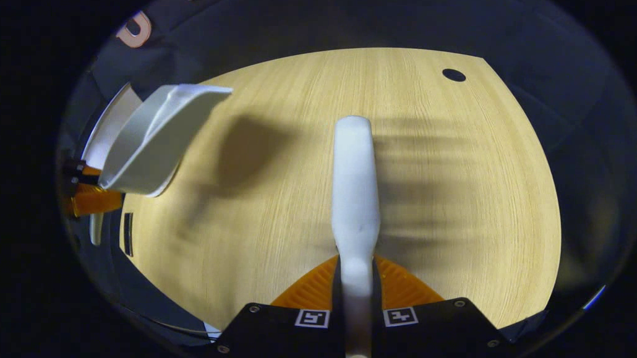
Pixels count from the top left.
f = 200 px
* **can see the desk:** Yes.
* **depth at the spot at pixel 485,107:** 200 mm.
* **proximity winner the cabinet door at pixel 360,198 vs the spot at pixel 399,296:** Not visible.
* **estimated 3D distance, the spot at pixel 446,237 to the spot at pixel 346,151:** 135 mm.
